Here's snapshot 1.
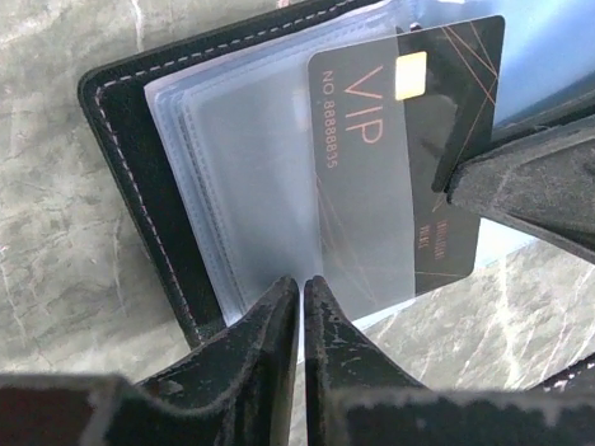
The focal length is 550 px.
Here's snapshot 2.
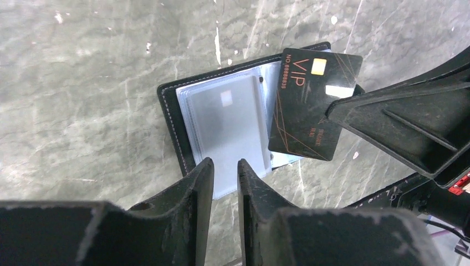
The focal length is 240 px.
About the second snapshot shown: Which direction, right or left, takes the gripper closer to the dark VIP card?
Right
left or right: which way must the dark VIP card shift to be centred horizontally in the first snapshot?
Left
